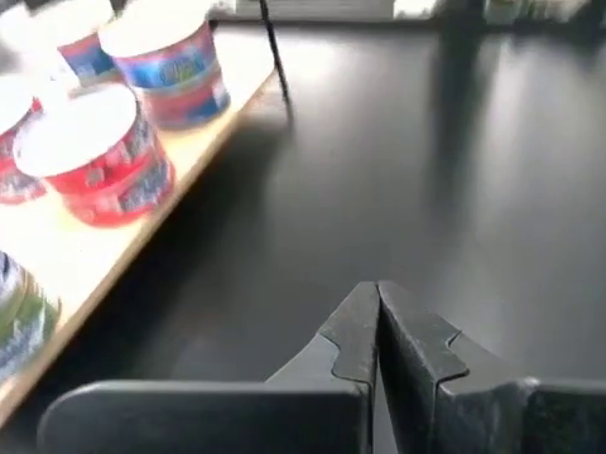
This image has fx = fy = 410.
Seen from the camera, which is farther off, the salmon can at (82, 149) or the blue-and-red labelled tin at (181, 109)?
the blue-and-red labelled tin
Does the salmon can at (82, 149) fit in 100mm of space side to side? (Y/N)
Y
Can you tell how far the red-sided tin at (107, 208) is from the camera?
about 29.0cm
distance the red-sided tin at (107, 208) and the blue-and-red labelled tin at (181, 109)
about 11.0cm
